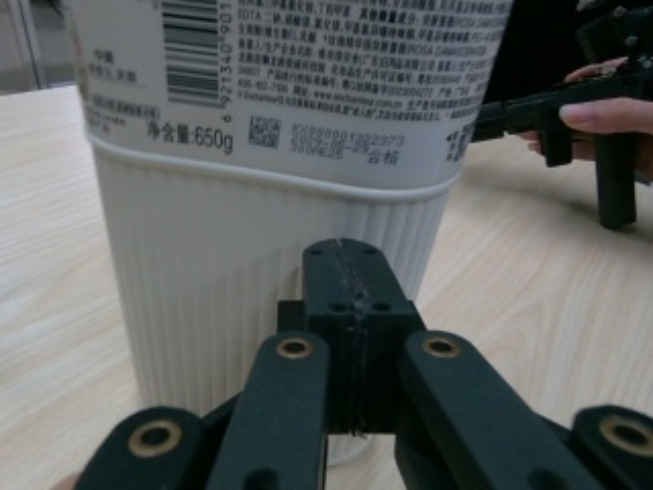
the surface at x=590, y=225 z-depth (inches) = 15.2
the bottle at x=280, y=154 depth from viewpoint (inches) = 4.7
